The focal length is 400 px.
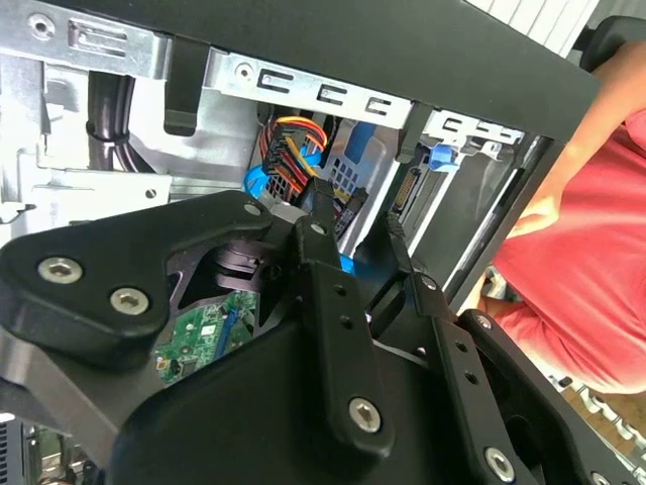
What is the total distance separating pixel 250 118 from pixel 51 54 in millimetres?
228

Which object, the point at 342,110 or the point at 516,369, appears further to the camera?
the point at 342,110

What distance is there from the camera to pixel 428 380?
0.087 meters

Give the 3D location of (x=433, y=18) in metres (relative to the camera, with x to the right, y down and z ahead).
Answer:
(0.039, -0.076, 0.136)

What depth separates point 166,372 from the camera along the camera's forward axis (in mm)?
403

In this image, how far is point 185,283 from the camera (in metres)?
0.096

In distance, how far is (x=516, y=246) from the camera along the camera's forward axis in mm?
760

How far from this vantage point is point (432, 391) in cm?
8.4

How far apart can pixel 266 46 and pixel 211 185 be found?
228 millimetres

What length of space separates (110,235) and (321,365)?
0.155 feet

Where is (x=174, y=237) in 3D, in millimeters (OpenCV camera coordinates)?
(-31, -1, 85)

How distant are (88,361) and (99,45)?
0.073 metres

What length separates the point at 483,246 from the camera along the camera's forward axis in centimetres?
25.8

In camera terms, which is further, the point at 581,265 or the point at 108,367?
the point at 581,265

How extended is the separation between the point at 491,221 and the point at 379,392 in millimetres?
212

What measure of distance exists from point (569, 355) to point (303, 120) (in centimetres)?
77.2

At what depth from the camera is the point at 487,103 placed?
0.576 ft

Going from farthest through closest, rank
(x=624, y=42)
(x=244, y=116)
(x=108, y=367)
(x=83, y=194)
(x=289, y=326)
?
(x=624, y=42) > (x=244, y=116) > (x=83, y=194) > (x=289, y=326) > (x=108, y=367)

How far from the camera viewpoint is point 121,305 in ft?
0.213

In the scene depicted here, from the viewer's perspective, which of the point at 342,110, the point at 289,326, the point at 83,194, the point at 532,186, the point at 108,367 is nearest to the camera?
the point at 108,367

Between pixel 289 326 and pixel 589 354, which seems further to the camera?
pixel 589 354

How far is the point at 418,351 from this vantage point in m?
0.098

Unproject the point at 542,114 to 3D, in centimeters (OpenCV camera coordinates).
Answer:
(11.4, -6.5, 20.4)
